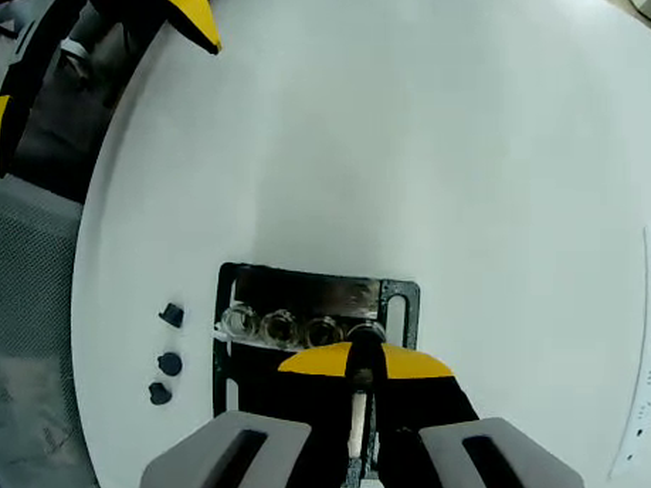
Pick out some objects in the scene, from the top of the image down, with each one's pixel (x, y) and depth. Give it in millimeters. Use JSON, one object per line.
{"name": "small black cap", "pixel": [172, 314], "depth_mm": 175}
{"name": "small black cap", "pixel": [169, 363], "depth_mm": 165}
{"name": "small black cap", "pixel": [159, 393], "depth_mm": 155}

